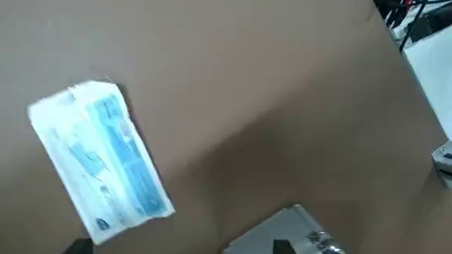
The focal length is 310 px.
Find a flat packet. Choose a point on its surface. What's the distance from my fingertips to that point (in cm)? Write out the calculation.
Where the fingertips would meet: pixel (184, 244), depth ≈ 15.6 cm
Flat packet: pixel (102, 158), depth ≈ 47.6 cm
Ahead = object depth - fingertip depth = 47.6 - 15.6 = 32.0 cm
Right of the fingertips ≈ -14.4 cm
Down from the fingertips ≈ -3.0 cm
Total distance = √(ahead² + right² + down²) = √(32.0² + (-14.4)² + (-3.0)²) = 35.2 cm
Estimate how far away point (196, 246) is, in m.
0.53
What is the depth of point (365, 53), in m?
0.48
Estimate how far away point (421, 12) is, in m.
0.47
